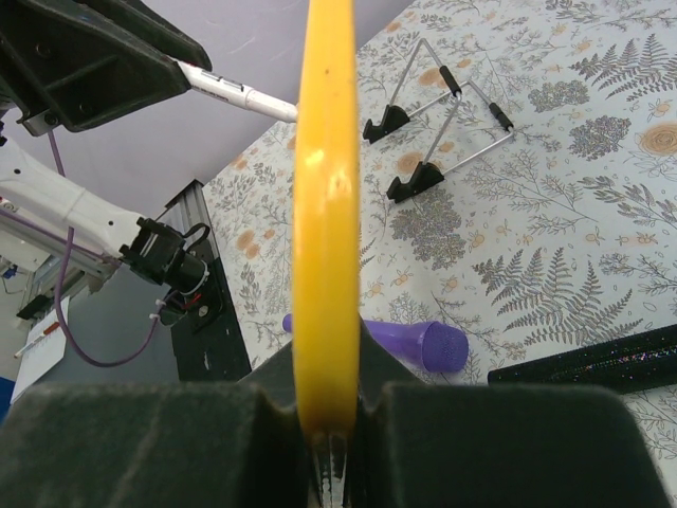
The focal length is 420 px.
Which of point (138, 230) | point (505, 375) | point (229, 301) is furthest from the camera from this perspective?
point (229, 301)

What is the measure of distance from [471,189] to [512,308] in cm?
16.7

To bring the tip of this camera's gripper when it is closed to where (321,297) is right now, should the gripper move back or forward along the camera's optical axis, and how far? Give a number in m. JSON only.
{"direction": "back", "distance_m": 0.090}

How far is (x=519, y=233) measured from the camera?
0.439m

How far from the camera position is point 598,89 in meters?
0.480

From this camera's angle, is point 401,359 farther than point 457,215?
No

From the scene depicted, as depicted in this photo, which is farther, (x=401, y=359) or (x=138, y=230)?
(x=138, y=230)

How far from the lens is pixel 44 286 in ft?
3.429

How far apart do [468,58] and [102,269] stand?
848 mm

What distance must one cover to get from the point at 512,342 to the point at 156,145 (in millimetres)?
773

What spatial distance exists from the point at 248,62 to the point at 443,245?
0.583m

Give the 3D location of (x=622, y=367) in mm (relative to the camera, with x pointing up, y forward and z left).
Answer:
(-80, 302, -209)

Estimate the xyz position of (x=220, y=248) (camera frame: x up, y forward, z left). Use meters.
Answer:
(0.019, 0.736, 0.209)

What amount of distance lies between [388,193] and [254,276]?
9.64 inches

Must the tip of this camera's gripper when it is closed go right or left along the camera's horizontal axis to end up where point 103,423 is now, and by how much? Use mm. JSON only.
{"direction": "left", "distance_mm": 17}

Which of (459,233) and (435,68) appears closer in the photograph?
(459,233)

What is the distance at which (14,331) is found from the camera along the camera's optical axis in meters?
1.073

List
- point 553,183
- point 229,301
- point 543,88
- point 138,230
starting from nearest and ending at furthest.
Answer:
point 553,183 < point 543,88 < point 138,230 < point 229,301

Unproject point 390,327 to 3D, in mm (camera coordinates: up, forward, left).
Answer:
(-70, 422, -53)

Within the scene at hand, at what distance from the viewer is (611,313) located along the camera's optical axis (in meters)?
0.353

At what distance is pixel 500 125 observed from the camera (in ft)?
1.741

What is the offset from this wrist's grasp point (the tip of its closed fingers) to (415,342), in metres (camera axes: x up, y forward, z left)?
(-0.059, 0.239, -0.073)

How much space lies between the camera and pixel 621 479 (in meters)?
0.030

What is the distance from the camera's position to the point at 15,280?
4.059 ft

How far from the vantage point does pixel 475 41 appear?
2.135ft

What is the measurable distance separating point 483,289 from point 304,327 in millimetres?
400

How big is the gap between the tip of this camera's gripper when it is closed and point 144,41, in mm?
157
